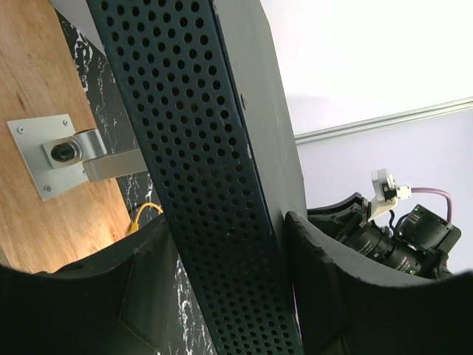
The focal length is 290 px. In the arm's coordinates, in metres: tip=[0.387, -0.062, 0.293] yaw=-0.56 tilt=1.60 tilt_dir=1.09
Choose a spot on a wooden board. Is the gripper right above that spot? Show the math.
Wooden board: pixel (45, 236)
Where the gripper would land: (233, 217)
Gap right in the picture ≈ 0.096 m (measured parallel to the ground, though from here the point appears left of the landing spot)
Gap up in the picture ≈ 0.104 m (measured parallel to the ground, though from here the point appears below the landing spot)
Picture right, in the arm's axes = (cos(yaw), sin(yaw)) = (cos(-0.56), sin(-0.56)) = (0.847, -0.531)
Picture up, in the arm's axes = (-sin(yaw), cos(yaw)) = (0.531, 0.847)
Move = gap right × picture right + gap up × picture up = 0.096 × (0.847, -0.531) + 0.104 × (0.531, 0.847) = (0.137, 0.037) m
Goal = tip + move = (0.387, -0.062) + (0.137, 0.037) = (0.524, -0.025) m
Length of the move = √(0.137² + 0.037²) = 0.142 m
Lined up (within 0.02 m)? 0.142 ≥ 0.02, so no
